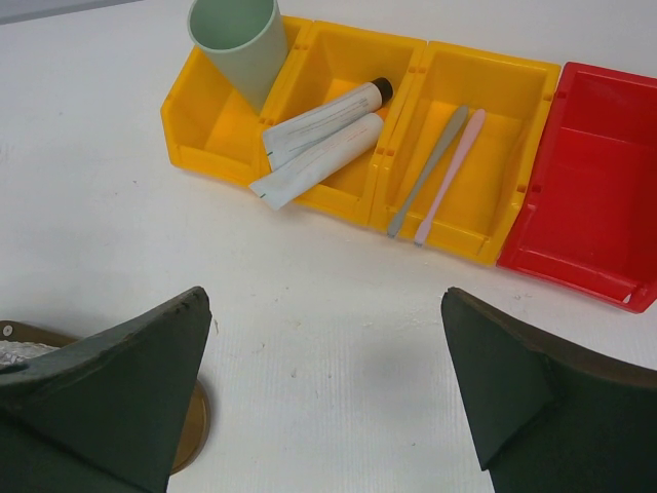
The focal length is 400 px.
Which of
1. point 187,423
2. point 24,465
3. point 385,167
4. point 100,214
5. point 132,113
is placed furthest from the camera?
point 132,113

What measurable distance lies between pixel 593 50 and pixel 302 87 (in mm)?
314

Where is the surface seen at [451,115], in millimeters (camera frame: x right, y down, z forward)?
(129, -143, 425)

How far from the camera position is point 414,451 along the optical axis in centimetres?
35.6

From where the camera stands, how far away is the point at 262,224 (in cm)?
44.3

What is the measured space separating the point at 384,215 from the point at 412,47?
162 millimetres

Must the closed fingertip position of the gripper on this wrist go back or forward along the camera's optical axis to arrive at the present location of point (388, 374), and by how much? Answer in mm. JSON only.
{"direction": "forward", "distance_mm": 228}

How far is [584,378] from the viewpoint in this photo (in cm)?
6.9

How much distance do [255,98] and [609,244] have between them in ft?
1.248

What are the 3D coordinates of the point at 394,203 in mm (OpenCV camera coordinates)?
(65, -46, 404)

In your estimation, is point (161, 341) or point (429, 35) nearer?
point (161, 341)

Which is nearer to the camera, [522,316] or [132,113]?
[522,316]

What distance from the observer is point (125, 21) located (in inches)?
22.43

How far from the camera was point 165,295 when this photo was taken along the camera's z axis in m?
0.443

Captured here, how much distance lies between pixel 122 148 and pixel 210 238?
18.6 centimetres

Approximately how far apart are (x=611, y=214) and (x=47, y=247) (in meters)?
0.628

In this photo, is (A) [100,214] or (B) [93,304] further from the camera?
(A) [100,214]

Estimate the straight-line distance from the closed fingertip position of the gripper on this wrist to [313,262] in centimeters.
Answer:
27.1

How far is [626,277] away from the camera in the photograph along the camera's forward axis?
1.042 ft

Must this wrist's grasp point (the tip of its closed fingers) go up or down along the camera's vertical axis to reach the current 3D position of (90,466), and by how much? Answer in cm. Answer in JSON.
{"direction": "down", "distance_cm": 2.4}

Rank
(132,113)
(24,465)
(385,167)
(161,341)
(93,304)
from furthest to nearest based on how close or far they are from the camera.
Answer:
(132,113) > (93,304) > (385,167) > (161,341) > (24,465)

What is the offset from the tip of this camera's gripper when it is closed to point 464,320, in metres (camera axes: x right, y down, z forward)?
(0.044, 0.005, -0.022)

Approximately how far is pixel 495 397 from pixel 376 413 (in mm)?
289

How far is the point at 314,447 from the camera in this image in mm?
372

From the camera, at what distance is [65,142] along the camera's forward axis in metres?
0.531

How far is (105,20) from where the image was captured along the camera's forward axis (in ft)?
1.899

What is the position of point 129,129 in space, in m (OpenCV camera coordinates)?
(-0.260, -0.155, 0.515)
